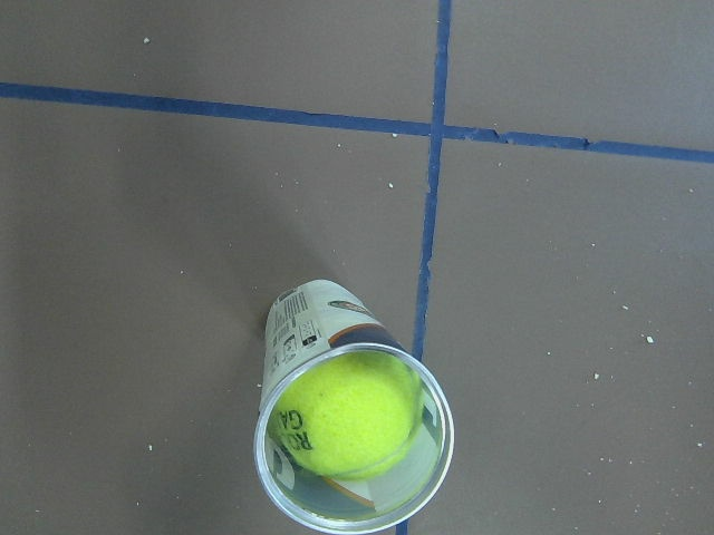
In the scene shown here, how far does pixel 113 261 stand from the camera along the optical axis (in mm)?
374

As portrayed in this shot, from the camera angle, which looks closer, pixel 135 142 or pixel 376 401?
pixel 376 401

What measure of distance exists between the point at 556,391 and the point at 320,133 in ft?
0.950

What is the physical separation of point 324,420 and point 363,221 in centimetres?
19.7

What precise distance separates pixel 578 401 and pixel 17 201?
1.524ft

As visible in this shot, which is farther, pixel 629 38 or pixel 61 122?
pixel 629 38

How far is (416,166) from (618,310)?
0.703ft

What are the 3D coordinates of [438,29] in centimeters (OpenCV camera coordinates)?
(6.1, -18.0, 38.8)

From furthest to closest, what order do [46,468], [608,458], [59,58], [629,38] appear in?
1. [608,458]
2. [629,38]
3. [46,468]
4. [59,58]

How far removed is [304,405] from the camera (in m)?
0.231

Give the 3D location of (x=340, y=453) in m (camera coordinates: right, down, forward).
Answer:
(-0.007, 0.083, 0.234)

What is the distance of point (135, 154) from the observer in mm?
367

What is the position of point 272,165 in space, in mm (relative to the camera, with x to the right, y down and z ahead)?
(-62, -77, 382)

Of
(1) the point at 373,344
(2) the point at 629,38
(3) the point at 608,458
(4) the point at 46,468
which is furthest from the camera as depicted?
(3) the point at 608,458

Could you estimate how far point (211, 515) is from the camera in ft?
1.340

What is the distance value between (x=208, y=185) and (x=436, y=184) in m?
0.172

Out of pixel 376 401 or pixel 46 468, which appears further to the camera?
pixel 46 468

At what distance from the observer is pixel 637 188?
42.9 centimetres

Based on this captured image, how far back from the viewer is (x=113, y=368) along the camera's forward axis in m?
0.383

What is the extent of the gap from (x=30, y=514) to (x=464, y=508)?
0.342 metres

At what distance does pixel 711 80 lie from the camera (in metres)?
0.427

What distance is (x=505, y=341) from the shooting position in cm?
42.8

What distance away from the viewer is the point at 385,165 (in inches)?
15.54
